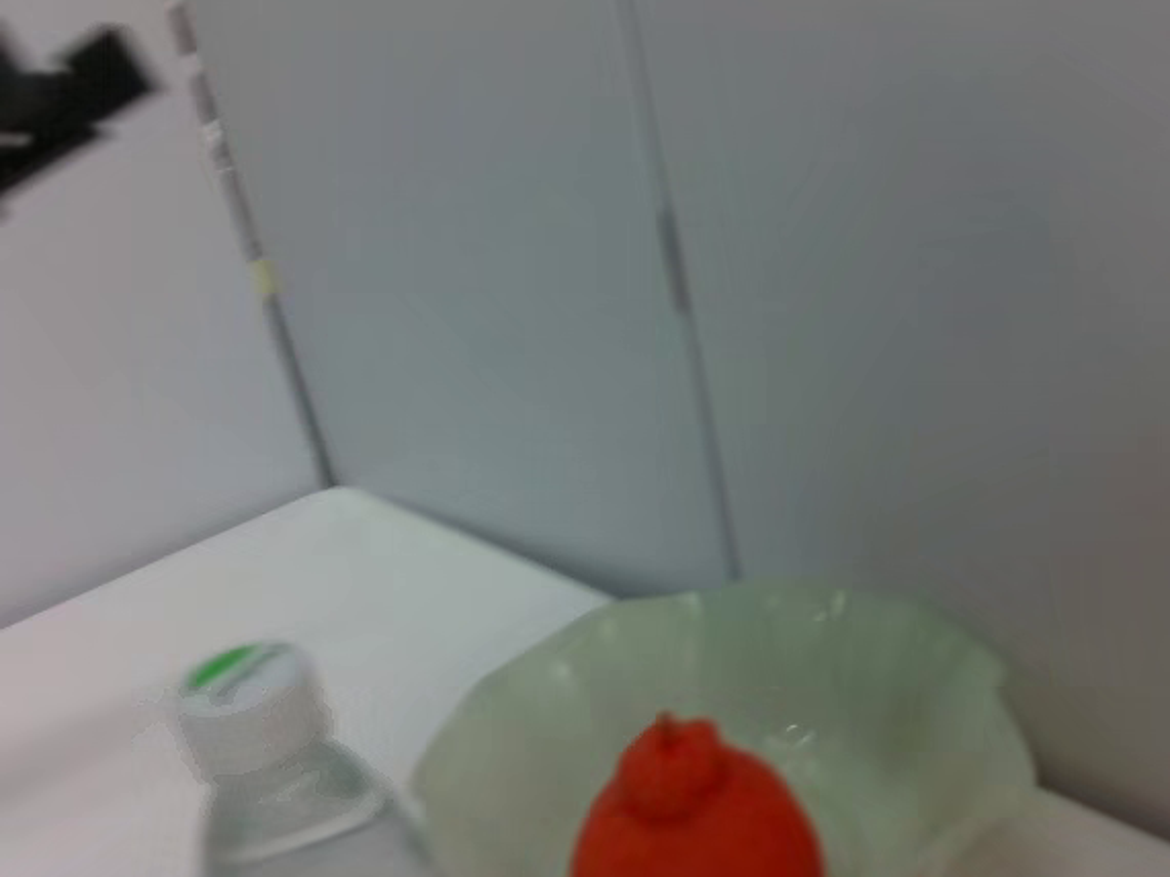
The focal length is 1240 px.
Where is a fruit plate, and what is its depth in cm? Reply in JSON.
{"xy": [902, 720], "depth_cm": 48.1}
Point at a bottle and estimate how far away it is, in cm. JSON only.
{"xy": [269, 761], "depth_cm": 28.9}
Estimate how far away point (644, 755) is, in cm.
39.2
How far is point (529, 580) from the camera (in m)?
0.699
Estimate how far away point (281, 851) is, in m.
0.296
